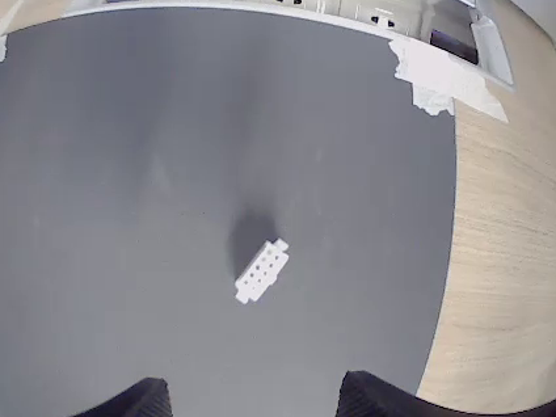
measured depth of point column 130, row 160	17.2 centimetres
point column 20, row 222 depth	16.2 centimetres
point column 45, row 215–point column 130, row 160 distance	6.2 centimetres
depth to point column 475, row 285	17.9 centimetres
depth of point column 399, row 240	17.8 centimetres
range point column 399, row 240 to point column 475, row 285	6.2 centimetres
